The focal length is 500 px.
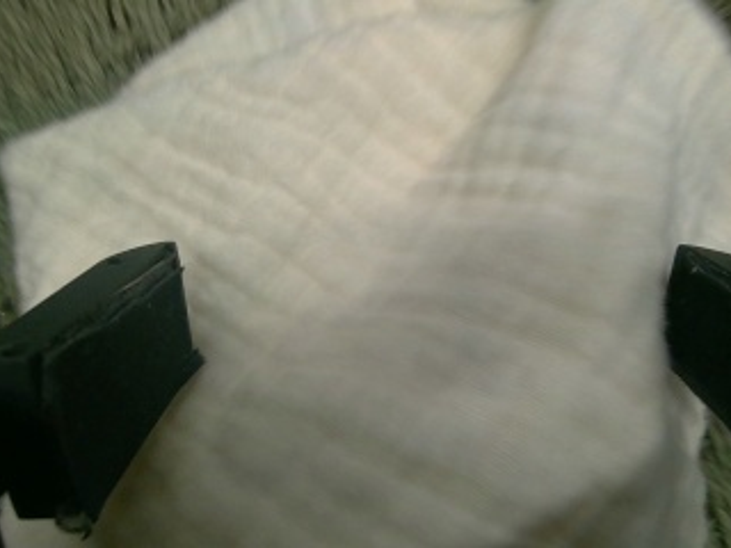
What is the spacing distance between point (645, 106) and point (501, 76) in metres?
0.038

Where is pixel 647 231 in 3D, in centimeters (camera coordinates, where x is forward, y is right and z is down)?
(9.9, 5.8, -0.9)

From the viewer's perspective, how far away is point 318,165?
132 millimetres

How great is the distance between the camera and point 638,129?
123 mm

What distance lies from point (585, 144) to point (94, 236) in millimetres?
127

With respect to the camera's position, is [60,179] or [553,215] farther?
[60,179]

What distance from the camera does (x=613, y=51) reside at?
0.405 ft

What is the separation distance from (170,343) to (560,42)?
0.382 ft

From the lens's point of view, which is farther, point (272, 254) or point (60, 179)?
point (60, 179)

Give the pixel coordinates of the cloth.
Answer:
(398,284)

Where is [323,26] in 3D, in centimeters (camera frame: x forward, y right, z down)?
(13.1, -1.1, -6.5)

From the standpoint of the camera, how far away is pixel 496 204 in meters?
0.110

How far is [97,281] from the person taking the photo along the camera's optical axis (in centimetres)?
8.0

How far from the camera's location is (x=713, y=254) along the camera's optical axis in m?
0.086

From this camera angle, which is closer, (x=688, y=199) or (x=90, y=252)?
(x=688, y=199)

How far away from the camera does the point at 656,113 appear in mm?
124

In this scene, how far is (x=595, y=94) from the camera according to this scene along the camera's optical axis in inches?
4.84

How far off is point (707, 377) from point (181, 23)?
0.147m
